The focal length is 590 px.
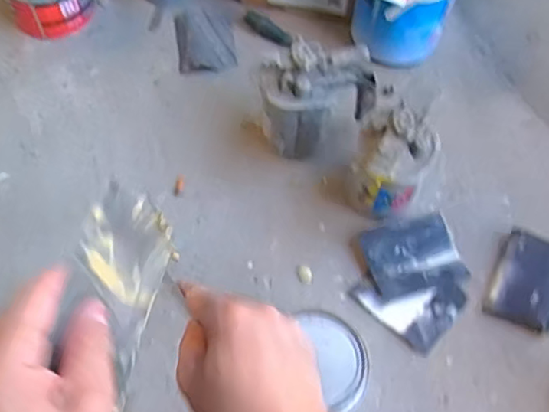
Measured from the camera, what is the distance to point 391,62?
3.333 ft

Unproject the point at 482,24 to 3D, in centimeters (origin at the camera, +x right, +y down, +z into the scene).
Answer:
(37.4, -32.7, 106.9)

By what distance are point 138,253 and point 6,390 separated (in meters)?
0.114

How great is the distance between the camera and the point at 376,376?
0.795 metres

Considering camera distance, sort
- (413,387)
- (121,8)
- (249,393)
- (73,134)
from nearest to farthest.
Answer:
(249,393), (413,387), (73,134), (121,8)

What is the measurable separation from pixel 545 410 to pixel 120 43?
889 millimetres

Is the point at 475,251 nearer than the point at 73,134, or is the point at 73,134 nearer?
the point at 475,251

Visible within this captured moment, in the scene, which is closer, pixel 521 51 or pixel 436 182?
pixel 436 182

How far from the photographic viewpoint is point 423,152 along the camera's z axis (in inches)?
31.11

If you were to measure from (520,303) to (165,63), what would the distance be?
69.2 cm

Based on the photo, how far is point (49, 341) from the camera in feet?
0.870

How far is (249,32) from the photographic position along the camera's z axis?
3.421 ft

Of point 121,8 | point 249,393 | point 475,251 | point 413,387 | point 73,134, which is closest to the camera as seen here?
point 249,393

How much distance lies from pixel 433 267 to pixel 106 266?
2.075 ft

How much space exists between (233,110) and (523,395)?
1.982ft

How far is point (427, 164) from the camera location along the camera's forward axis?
2.597 ft

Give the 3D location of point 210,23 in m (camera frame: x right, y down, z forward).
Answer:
(-0.117, -0.330, 1.055)

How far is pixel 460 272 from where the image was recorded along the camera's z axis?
2.811ft

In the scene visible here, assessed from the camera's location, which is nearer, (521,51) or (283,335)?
(283,335)

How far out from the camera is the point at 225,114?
3.214 ft

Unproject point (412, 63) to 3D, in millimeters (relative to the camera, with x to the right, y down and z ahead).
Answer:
(238, -247, 1024)

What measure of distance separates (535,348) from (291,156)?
44.5 centimetres

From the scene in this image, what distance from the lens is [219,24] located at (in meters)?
1.055
